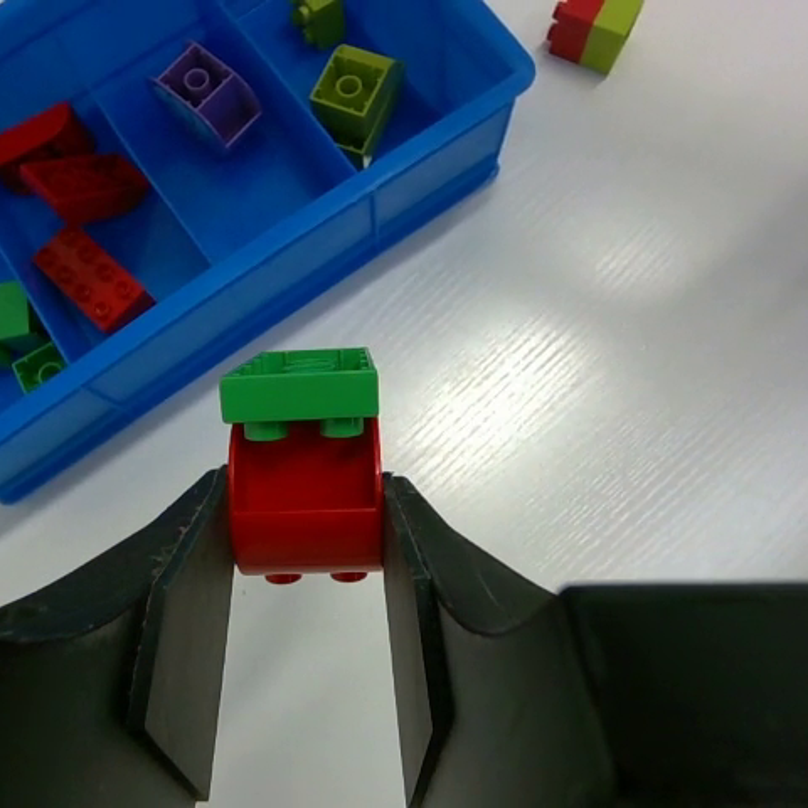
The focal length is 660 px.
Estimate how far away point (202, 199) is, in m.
0.386
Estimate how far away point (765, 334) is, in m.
0.344
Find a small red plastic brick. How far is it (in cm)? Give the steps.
Pixel: (73, 260)
Edge pixels: (73, 300), (114, 260)
Size in pixels = √((114 − 73)² + (300 − 260)²) = 57 px
Real size ≈ 3.1 cm
Distance from the camera = focal length × real size ÷ size in pixels = 660 × 3.1 ÷ 57 = 35.9 cm
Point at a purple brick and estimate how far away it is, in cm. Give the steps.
Pixel: (201, 88)
Edge pixels: (185, 120), (234, 73)
Size in pixels = √((234 − 185)² + (120 − 73)²) = 68 px
Real size ≈ 3.6 cm
Distance from the camera = focal length × real size ÷ size in pixels = 660 × 3.6 ÷ 68 = 34.9 cm
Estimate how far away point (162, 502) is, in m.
0.352
